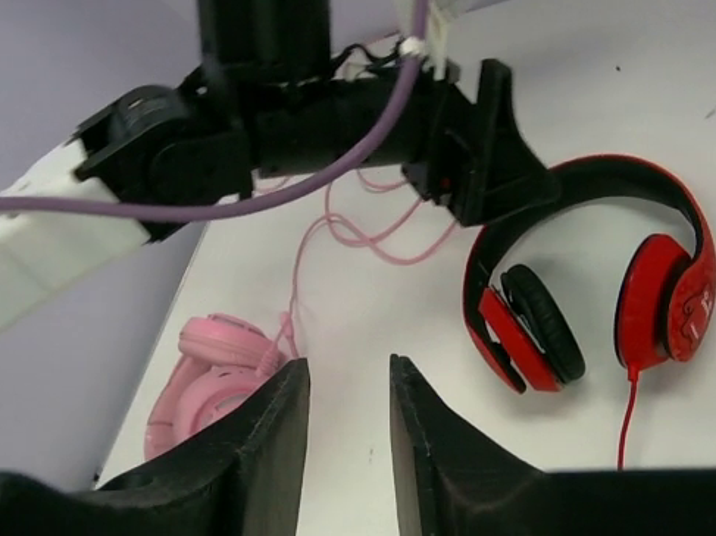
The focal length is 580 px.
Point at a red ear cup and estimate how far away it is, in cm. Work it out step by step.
Location: (657, 265)
Opposite edges: (633, 369), (664, 235)
Apparent size = √((664 − 633)² + (369 − 235)²) = 138 px
Real size ≈ 8.1 cm
Depth = focal length × real size / apparent size = 580 × 8.1 / 138 = 34.0 cm
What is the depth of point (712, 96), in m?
0.434
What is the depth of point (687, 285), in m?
0.329
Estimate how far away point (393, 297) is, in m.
0.556
